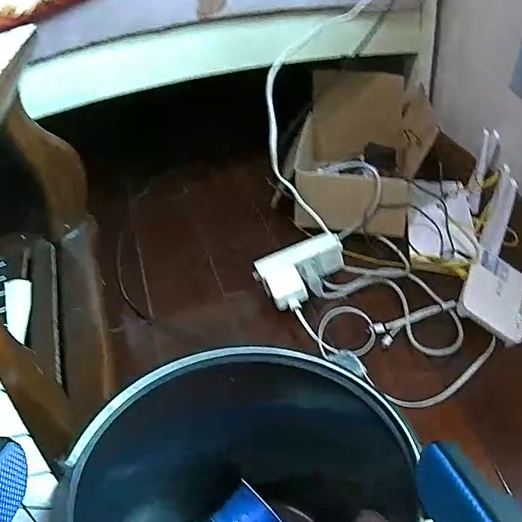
(1) Scanning the picture left to right like English text, which would you reach first, the power strip or the white router?
Solution: the power strip
(2) Wedging a spacer between the white router and the power strip, should it be placed just left or right of the white router in the image?
Solution: left
(3) Is the dark round bin seen at (94, 513)'s pixel x-coordinate greater than half the image width?
Solution: no
(4) The dark round bin seen at (94, 513) would vanish from the frame earliest under a pan in which direction, left or right?
Solution: right
(5) Suppose two copies of the cardboard box seen at (357, 147) slid sideways at the same speed in opposite directions. Which way, right or left, is the one that exits the photo last going?
Solution: left
